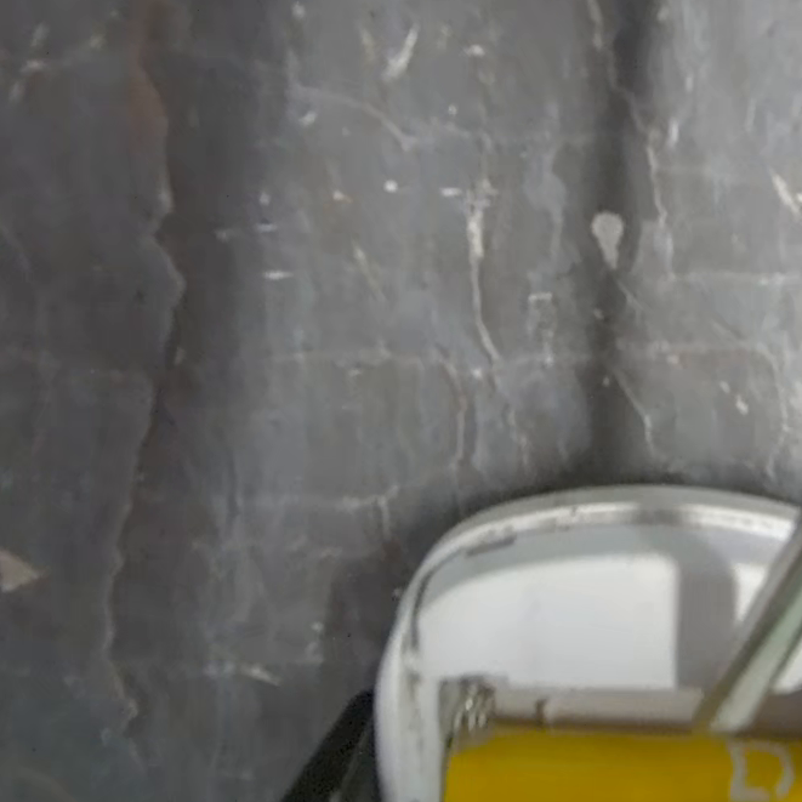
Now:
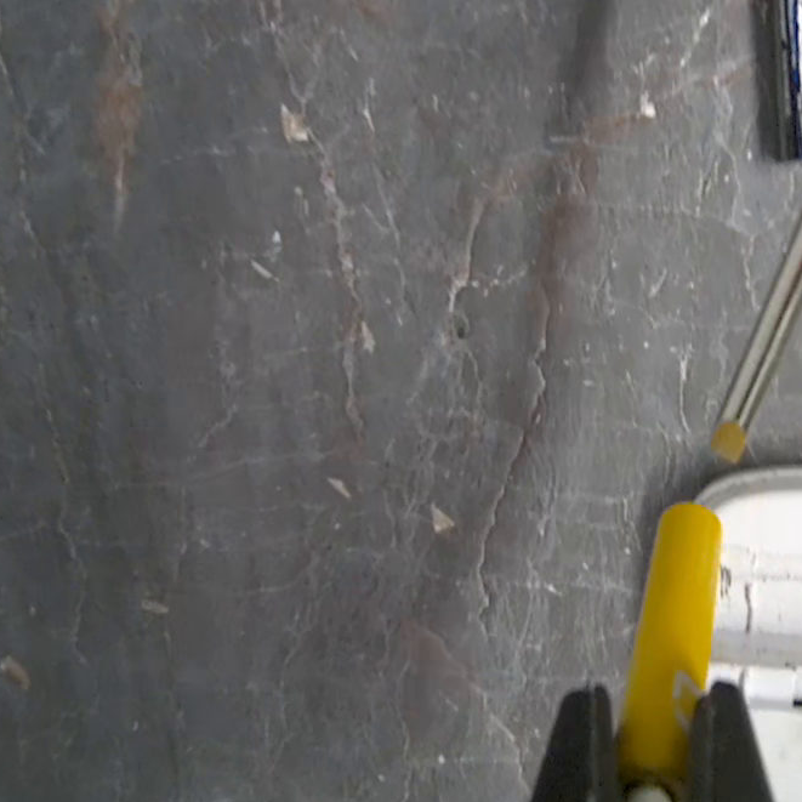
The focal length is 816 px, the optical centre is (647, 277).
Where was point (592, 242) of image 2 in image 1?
out of view
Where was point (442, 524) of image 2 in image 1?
[15, 579]
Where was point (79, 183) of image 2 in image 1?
out of view
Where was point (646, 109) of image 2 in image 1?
out of view
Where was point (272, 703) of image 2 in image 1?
out of view
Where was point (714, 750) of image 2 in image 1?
on the gripper
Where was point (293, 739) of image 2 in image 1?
out of view
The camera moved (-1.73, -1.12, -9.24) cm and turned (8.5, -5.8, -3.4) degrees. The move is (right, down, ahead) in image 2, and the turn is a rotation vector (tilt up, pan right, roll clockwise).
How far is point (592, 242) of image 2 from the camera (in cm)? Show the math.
Match in image 1: out of view, so can't triangulate
Estimated depth: about 17.8 cm
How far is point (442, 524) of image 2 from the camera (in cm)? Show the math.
Match in image 1: (15, 579)
Lens distortion: small, but non-square pixels can throw off triangulation
Estimated depth: about 18.5 cm
